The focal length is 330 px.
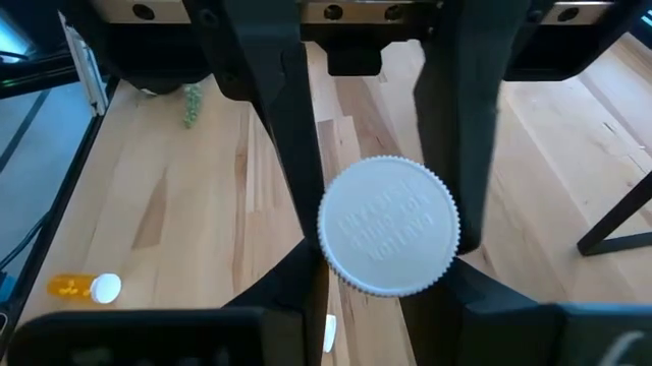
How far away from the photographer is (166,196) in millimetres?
379

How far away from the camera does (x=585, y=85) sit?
1.228 ft

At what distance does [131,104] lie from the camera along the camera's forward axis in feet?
1.628

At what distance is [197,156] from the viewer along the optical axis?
1.342ft

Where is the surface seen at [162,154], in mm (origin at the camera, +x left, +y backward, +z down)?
(218, -422, -37)

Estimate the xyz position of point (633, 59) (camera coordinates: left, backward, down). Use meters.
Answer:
(-0.354, -0.385, -0.145)

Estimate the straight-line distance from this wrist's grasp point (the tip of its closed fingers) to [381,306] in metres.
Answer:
0.186

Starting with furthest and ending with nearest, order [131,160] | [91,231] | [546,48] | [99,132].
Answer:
[99,132] > [131,160] > [91,231] > [546,48]

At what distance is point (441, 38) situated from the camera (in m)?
0.095

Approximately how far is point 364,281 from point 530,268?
10.31 inches

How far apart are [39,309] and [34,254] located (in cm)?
6.9

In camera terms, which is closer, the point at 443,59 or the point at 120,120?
the point at 443,59

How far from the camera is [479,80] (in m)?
0.086

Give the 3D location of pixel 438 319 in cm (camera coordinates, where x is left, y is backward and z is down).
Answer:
(-2.3, -7.0, 2.9)

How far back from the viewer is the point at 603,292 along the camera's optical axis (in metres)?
0.252

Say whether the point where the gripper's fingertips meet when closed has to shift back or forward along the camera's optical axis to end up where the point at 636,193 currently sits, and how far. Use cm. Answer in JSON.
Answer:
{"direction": "forward", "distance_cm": 9.5}

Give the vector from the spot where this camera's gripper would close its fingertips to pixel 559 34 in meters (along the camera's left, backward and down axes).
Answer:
(-0.069, -0.005, -0.070)

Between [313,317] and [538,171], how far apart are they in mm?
329

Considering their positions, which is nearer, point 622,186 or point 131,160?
point 622,186

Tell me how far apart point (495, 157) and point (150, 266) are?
368mm

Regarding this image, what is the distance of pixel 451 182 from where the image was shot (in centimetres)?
9.0

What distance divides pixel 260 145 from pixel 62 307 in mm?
256

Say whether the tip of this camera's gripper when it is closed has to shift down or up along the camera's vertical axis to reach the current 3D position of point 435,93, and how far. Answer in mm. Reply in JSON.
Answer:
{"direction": "up", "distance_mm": 46}

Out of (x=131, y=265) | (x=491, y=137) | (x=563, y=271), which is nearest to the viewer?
(x=491, y=137)

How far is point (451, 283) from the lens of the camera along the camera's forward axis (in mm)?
68

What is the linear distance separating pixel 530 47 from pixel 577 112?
0.300 meters

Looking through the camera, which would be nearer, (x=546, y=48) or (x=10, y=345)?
(x=10, y=345)
